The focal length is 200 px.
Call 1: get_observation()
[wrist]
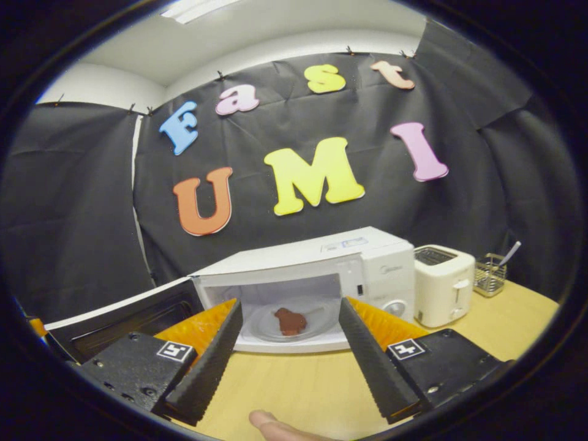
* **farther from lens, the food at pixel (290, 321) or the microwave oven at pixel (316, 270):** food
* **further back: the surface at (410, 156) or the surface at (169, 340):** surface at (410, 156)
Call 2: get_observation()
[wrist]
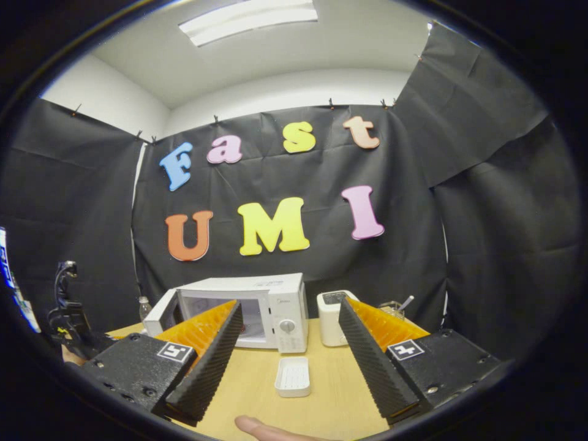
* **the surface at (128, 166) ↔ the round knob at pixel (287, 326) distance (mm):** 1440
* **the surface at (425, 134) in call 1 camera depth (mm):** 642
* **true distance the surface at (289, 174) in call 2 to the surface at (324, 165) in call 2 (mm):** 204
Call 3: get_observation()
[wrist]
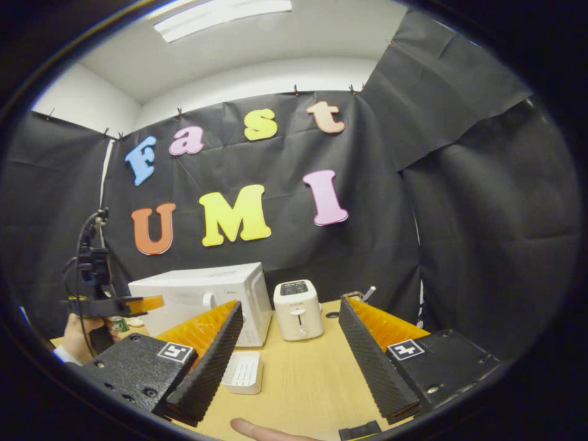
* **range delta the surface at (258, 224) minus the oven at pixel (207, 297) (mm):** 512
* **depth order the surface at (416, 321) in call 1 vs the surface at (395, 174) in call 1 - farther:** surface at (395, 174) in call 1
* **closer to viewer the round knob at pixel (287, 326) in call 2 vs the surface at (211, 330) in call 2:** surface at (211, 330) in call 2
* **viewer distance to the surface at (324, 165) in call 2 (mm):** 1052
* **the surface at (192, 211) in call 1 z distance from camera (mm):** 811
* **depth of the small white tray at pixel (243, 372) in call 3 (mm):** 296
